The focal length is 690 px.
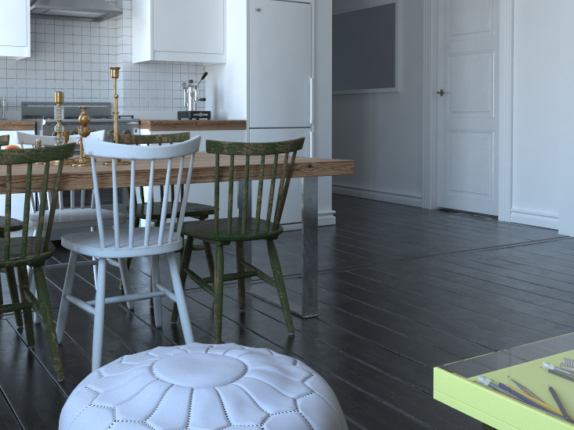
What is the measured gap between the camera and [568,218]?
5.36 meters

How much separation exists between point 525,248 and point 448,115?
2051 mm

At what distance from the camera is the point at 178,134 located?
148 inches

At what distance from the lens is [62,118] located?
2834mm

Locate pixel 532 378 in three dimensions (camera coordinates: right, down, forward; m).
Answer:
(2.60, 1.72, 7.77)

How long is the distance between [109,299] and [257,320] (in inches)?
29.2

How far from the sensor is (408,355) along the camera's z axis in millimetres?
2756

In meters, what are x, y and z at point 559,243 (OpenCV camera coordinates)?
(1.93, 0.19, 5.08)

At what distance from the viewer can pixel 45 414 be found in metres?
2.16

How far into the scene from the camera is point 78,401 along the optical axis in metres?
1.42

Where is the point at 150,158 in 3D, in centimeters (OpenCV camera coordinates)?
(-48, -20, 240)

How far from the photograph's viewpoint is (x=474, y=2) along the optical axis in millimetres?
6172

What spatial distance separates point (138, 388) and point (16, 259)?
3.44 ft

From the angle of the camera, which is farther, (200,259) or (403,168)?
(403,168)

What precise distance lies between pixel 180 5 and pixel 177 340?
122 inches

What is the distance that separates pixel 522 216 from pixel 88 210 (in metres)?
3.87

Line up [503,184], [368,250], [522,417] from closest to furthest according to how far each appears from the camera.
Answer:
[522,417] → [368,250] → [503,184]

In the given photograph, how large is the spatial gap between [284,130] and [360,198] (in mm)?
2473

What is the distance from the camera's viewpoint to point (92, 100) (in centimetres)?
535

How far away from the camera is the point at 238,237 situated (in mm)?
2750

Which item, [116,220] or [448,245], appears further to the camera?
[448,245]

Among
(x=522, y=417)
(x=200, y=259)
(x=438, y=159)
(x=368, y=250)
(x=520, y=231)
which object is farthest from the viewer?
(x=438, y=159)

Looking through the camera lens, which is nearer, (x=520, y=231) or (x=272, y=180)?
(x=272, y=180)
